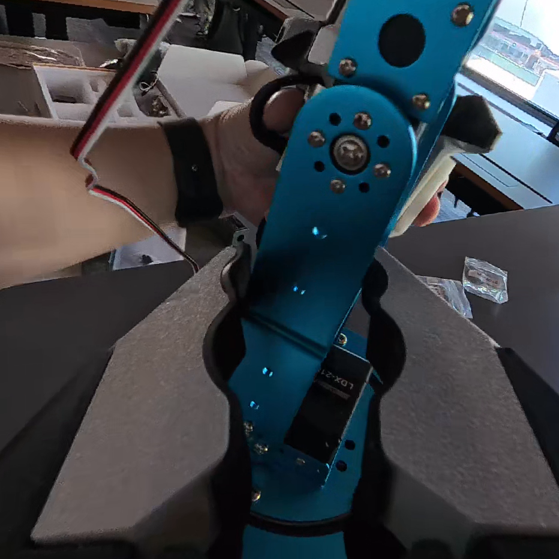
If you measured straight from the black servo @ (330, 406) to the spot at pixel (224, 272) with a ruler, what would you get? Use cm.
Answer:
7.0 cm
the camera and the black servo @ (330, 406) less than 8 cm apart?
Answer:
no
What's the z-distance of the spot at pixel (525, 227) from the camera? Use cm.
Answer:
52.5 cm
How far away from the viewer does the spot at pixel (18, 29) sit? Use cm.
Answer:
209.2 cm
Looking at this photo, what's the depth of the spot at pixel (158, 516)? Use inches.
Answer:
2.6 in
